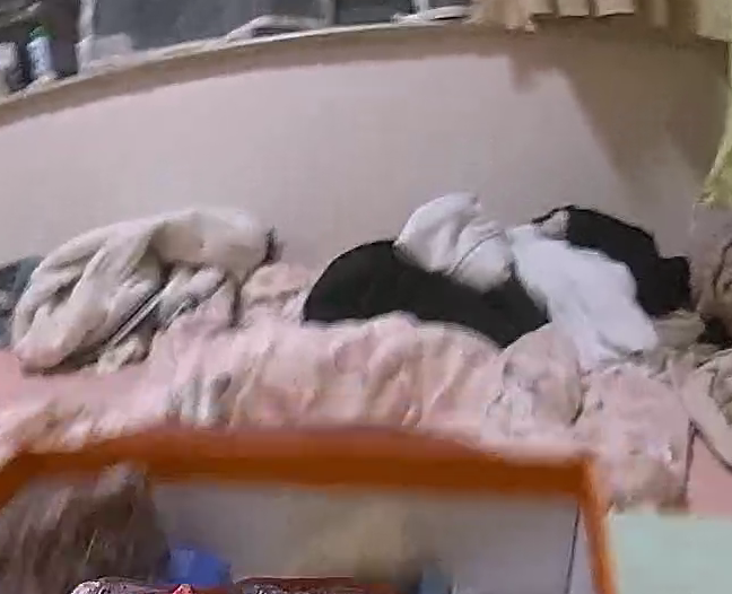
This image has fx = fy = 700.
[request] Depth reading at the point at (487,518) in m? Format: JSON
[reply] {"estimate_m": 0.24}
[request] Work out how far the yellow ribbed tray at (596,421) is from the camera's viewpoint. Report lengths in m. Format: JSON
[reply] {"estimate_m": null}
